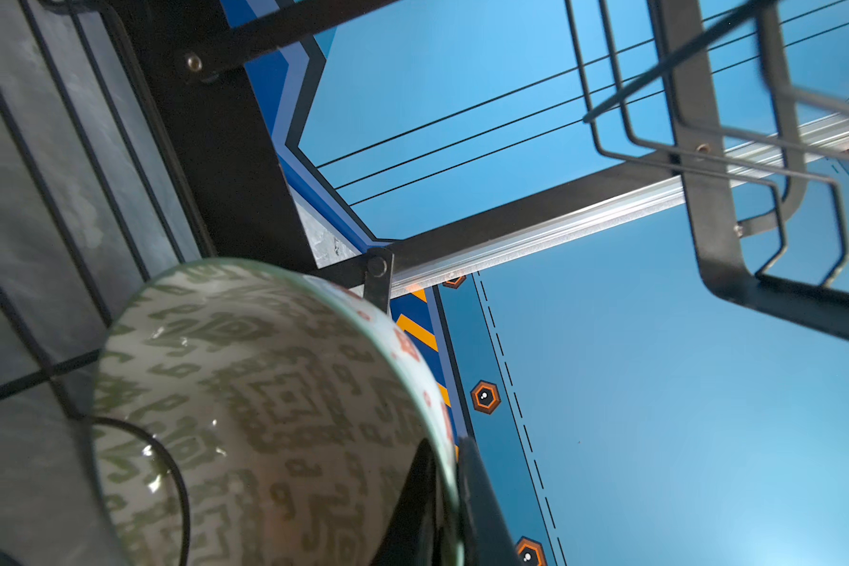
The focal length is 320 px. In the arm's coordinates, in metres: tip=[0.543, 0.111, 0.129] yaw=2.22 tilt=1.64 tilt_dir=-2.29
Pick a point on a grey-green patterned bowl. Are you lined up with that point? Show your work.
Grey-green patterned bowl: pixel (281, 386)
Going straight down, the gripper lands at: (148, 550)
Offset right in the picture ≈ -0.024 m (as if seen from straight overhead; perspective puts the point's pixel right of the landing spot)
Offset up in the picture ≈ 0.032 m
Picture right, in the arm's axes = (cos(yaw), sin(yaw)) = (cos(2.22), sin(2.22)) = (-0.605, 0.797)
Picture up, in the arm's axes = (-sin(yaw), cos(yaw)) = (-0.797, -0.605)
Move = offset right × picture right + offset up × picture up = -0.024 × (-0.605, 0.797) + 0.032 × (-0.797, -0.605) = (-0.011, -0.038) m
Goal = tip + move = (0.543, 0.111) + (-0.011, -0.038) = (0.532, 0.073) m
Length of the move = √((-0.011)² + (-0.038)²) = 0.040 m
Lined up (within 0.02 m)? 0.040 ≥ 0.02, so no
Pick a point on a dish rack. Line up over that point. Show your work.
Dish rack: pixel (182, 53)
Going straight down, the gripper lands at: (148, 550)
Offset right in the picture ≈ -0.152 m (as if seen from straight overhead; perspective puts the point's pixel right of the landing spot)
Offset up in the picture ≈ 0.066 m
Picture right, in the arm's axes = (cos(yaw), sin(yaw)) = (cos(2.22), sin(2.22)) = (-0.605, 0.797)
Picture up, in the arm's axes = (-sin(yaw), cos(yaw)) = (-0.797, -0.605)
Move = offset right × picture right + offset up × picture up = -0.152 × (-0.605, 0.797) + 0.066 × (-0.797, -0.605) = (0.039, -0.161) m
Goal = tip + move = (0.543, 0.111) + (0.039, -0.161) = (0.582, -0.050) m
Length of the move = √(0.039² + (-0.161)²) = 0.166 m
Lined up before moving (within 0.02 m)? 0.166 ≥ 0.02, so no
